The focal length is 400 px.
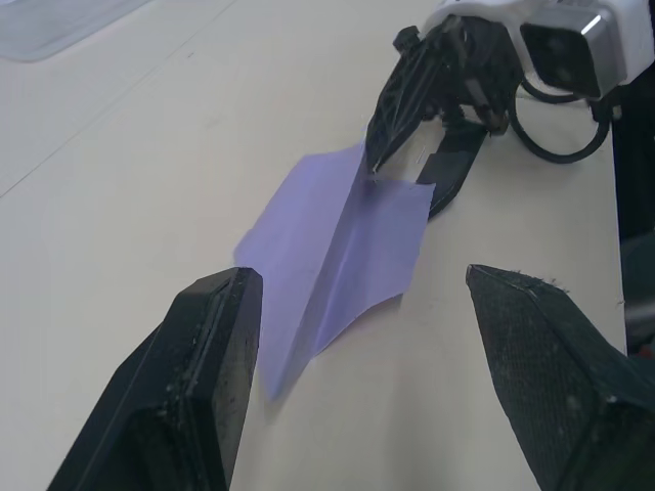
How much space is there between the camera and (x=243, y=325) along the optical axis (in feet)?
0.253

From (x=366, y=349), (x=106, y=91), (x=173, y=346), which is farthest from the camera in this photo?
(x=106, y=91)

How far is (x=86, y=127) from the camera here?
33.9 cm

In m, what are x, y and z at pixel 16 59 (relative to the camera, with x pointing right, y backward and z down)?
(-0.310, -0.396, -0.184)

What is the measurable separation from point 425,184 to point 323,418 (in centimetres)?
14.9

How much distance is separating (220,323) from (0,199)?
315 millimetres

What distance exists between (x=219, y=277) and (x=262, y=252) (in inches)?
5.62

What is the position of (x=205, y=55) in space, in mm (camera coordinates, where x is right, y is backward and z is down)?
(-123, -400, -189)

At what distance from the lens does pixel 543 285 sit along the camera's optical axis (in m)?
0.078

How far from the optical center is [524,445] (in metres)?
0.074

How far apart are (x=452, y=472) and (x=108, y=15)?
52.6cm

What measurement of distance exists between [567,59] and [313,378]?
0.185 metres

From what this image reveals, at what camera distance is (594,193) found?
0.239m

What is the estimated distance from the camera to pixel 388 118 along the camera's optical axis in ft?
0.741

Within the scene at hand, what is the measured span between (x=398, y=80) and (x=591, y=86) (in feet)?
0.311

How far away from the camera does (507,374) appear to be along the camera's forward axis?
0.265ft

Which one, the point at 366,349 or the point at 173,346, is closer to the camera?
the point at 173,346

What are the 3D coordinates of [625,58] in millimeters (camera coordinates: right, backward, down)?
(128, -170, -80)

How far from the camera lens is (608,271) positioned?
0.208 meters

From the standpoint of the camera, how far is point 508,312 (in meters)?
0.081

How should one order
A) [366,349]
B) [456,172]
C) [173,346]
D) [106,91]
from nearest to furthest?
[173,346] < [366,349] < [456,172] < [106,91]

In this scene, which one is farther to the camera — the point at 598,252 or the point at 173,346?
the point at 598,252
